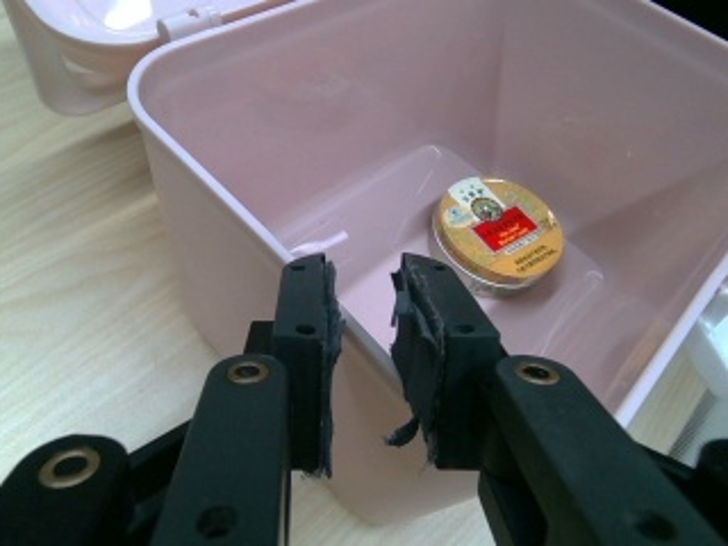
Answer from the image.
### At which pixel can you see the tin, and how far away, in inches?
(499, 228), 10.6 inches

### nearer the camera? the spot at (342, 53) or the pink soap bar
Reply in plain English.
I don't see the pink soap bar anywhere in the frame.

### Estimate depth: the spot at (476, 139). Reply in plain English.
Close to 12.4 inches.

